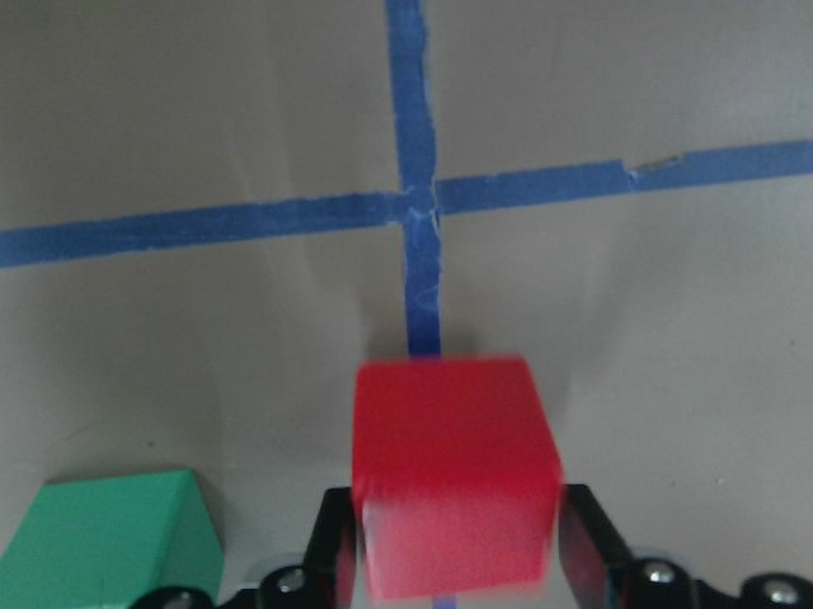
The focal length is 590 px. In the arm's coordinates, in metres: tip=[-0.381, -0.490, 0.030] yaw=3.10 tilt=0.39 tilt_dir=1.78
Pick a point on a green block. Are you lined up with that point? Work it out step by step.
Green block: at (94, 544)
Where the gripper would land: (455, 517)
Error right in the picture ≈ -0.102 m
Error up in the picture ≈ -0.010 m
Picture right, in the arm's axes = (cos(yaw), sin(yaw)) = (cos(3.10), sin(3.10)) = (-0.999, 0.042)
Picture up, in the arm's axes = (-sin(yaw), cos(yaw)) = (-0.042, -0.999)
Move = error right · picture right + error up · picture up = -0.102 · (-0.999, 0.042) + (-0.010) · (-0.042, -0.999) = (0.102, 0.006) m
Target = tip + move = (-0.381, -0.490) + (0.102, 0.006) = (-0.279, -0.484) m
Length of the move = √(0.102² + 0.006²) = 0.102 m
Lined up (within 0.02 m)? 0.102 ≥ 0.02, so no
